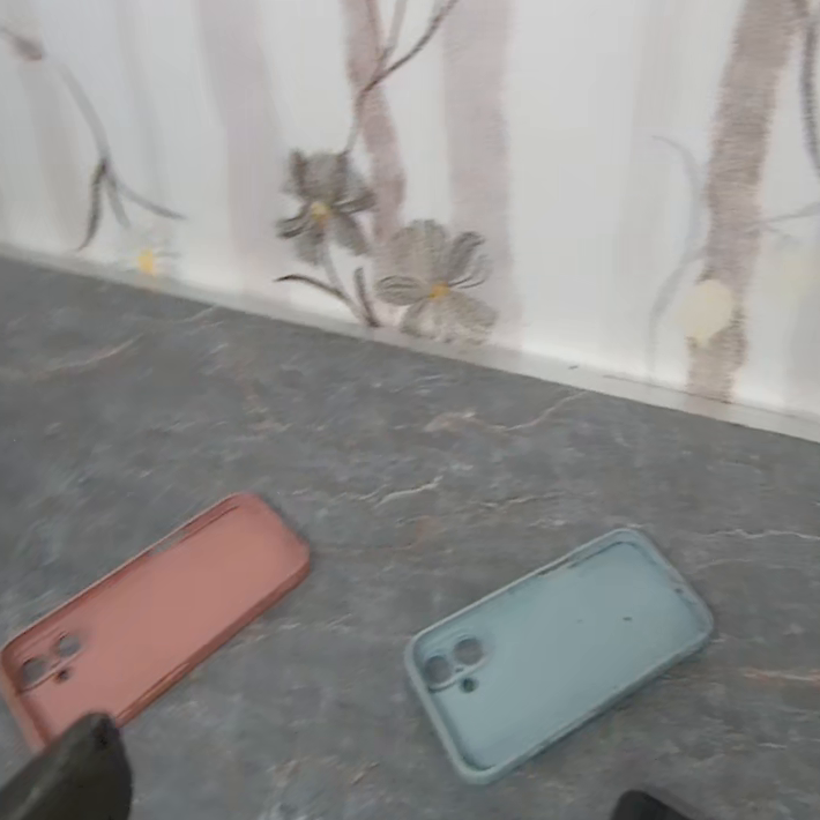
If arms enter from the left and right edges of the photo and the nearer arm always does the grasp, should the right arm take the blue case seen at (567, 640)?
yes
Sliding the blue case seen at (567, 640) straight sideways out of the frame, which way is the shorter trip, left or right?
right
